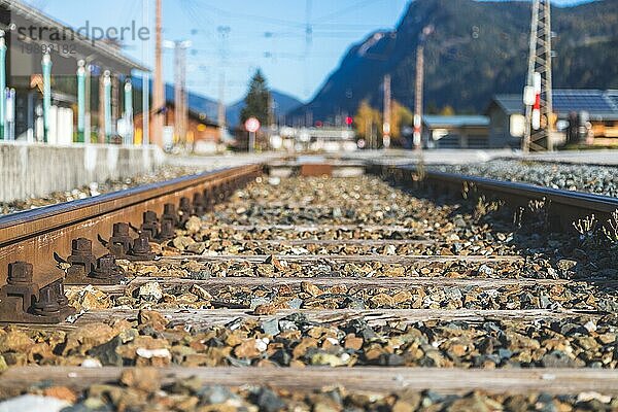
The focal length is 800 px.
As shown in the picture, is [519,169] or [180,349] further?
[519,169]

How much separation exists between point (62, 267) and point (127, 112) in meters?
20.9

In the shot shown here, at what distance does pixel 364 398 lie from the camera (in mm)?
2332

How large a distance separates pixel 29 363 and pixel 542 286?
2.69 metres

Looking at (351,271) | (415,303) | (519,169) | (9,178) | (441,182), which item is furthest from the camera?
(519,169)

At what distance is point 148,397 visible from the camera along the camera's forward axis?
2297 millimetres

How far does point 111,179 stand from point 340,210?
7867 millimetres

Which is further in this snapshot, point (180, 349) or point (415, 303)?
point (415, 303)

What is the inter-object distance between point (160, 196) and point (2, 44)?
750 centimetres

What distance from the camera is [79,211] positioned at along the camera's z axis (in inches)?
190

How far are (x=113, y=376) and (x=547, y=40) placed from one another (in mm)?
35667

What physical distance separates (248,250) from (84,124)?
51.5 feet

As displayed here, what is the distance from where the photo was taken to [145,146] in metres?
21.1

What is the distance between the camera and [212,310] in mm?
3463

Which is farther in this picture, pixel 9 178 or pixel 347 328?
pixel 9 178

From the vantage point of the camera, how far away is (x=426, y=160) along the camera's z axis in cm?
2942

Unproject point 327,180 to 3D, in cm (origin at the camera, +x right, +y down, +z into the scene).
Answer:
(41, -58, 1839)

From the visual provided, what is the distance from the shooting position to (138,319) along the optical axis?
3.31 meters

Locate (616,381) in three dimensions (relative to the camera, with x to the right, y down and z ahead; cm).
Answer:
(95, 54, 248)

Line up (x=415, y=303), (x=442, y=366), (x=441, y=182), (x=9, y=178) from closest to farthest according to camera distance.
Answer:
(x=442, y=366) < (x=415, y=303) < (x=9, y=178) < (x=441, y=182)

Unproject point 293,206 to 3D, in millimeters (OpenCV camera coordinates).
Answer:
(-203, 7, 10211)

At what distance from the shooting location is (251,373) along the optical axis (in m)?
2.46

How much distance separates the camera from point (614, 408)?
2334 mm
